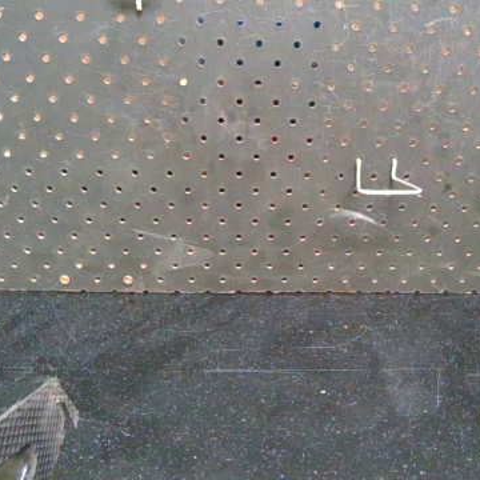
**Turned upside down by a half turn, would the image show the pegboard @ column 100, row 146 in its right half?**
yes

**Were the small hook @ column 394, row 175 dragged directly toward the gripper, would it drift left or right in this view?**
left

